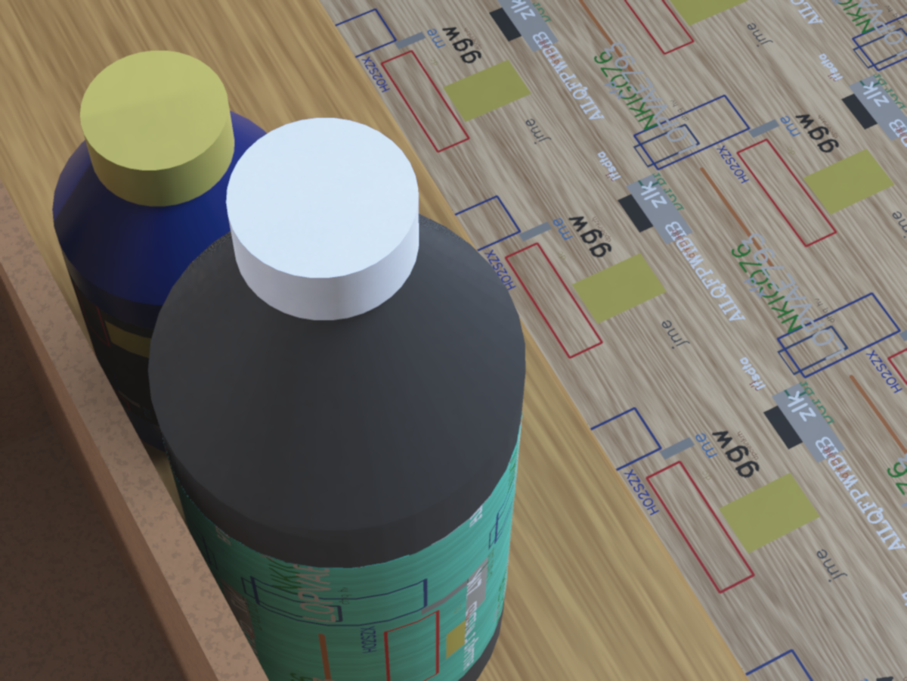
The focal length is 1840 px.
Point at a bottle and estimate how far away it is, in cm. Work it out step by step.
Position in the image: (345, 415)
Edge pixels: (151, 399), (522, 399)
Apparent size = 522 - 151 = 371 px
Real size: about 6.6 cm
Depth = focal length * real size / apparent size = 1840 * 6.6 / 371 = 32.7 cm
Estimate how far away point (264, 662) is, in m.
0.392
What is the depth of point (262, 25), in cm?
52.2
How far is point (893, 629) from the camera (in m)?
1.154
